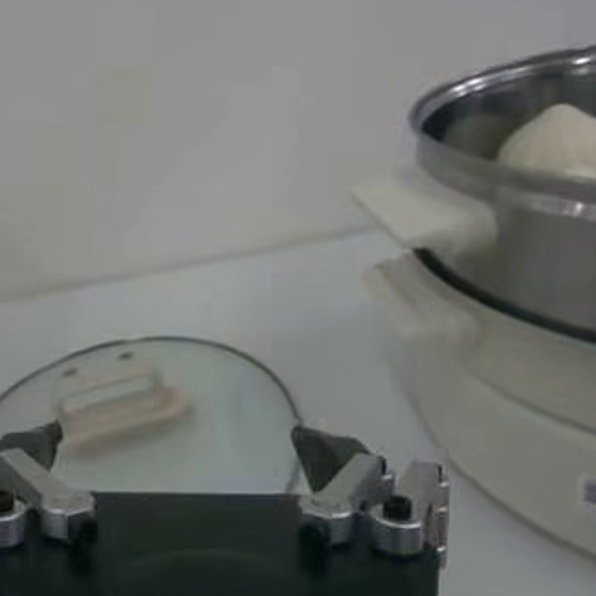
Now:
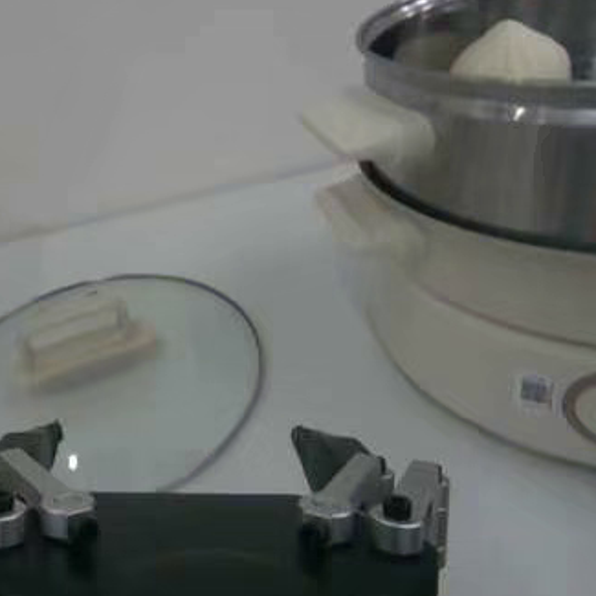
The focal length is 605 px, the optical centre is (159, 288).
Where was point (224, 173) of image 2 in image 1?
[260, 235]
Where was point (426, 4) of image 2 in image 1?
[478, 84]
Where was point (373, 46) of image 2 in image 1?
[425, 127]
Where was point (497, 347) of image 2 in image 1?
[558, 445]
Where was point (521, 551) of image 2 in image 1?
out of view
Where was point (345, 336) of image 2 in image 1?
[387, 414]
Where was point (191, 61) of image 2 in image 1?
[232, 125]
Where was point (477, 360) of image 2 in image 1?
[534, 456]
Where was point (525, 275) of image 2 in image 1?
[591, 374]
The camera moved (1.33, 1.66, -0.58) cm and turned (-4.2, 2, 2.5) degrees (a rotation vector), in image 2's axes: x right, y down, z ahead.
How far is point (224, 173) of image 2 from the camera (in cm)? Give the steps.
Match in image 1: (260, 235)
Lens distortion: small
Without the rotation = (260, 235) rotated by (4.2, -2, -2.5) degrees = (236, 186)
Shift in y = 186 - 173 = 13 px
Pixels from centre = 186 - 288 = -102 px
Depth = (focal length × move down - pixels from centre × move ahead) / shift = (605 × 1.66 - (-102) × (-0.58)) / 13 = (1004.3 - 59.16) / 13 = 945.14 / 13 = 72.7 cm
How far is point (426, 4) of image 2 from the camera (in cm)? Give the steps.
Match in image 1: (478, 84)
Lens distortion: small
Without the rotation = (478, 84) rotated by (4.2, -2, -2.5) degrees = (450, 24)
Shift in x = 450 - 426 = 24 px
Pixels from centre = 450 - 159 = 291 px
Depth = (focal length × move right - pixels from centre × move ahead) / shift = (605 × 1.33 - 291 × (-0.58)) / 24 = (804.65 - (-168.78)) / 24 = 973.43 / 24 = 40.6 cm
